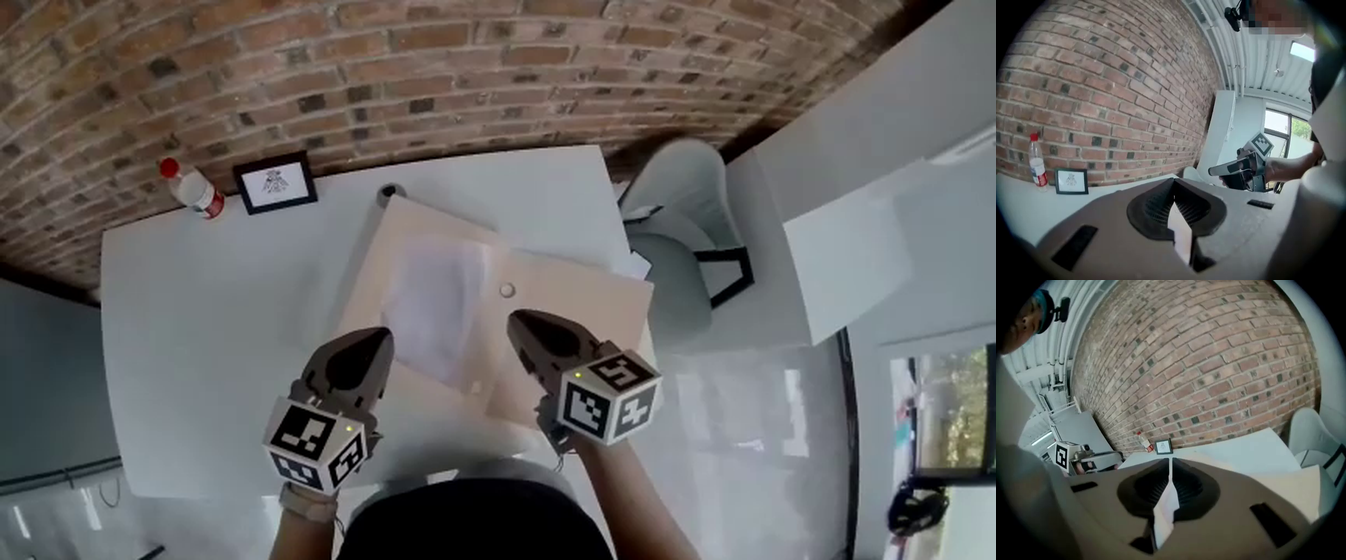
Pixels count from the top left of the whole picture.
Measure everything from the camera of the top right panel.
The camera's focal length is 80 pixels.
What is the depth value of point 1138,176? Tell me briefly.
49.7 cm from the camera.
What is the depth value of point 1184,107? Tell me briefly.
67.8 cm from the camera.
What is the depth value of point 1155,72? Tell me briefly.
39.9 cm from the camera.
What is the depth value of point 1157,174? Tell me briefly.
63.1 cm from the camera.
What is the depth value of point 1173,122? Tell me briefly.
61.8 cm from the camera.
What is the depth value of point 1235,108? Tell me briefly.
183.5 cm from the camera.
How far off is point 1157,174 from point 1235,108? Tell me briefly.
Estimated: 245.3 cm.
